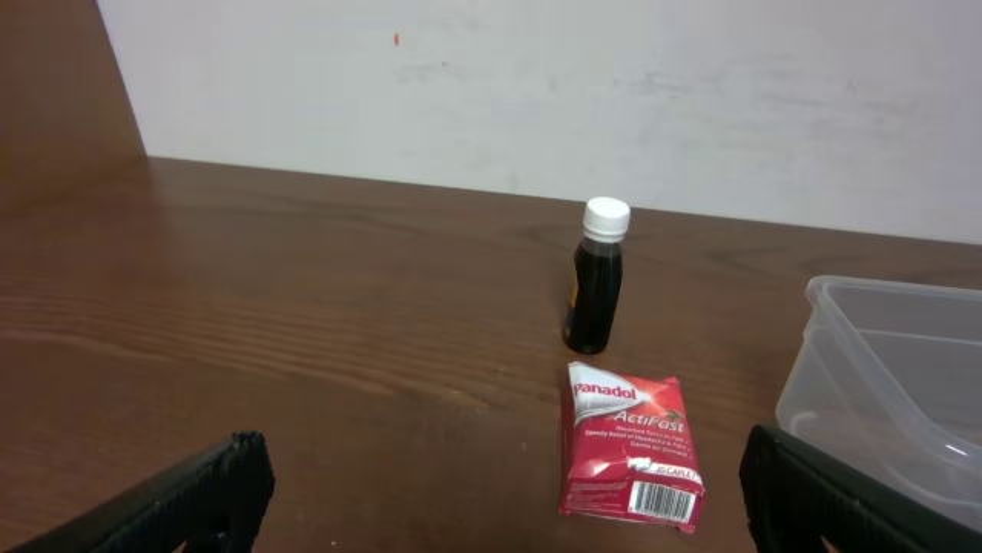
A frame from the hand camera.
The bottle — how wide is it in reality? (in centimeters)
3.1
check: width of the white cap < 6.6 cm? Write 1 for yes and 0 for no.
1
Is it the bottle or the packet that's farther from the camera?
bottle
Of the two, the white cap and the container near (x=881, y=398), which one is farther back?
white cap
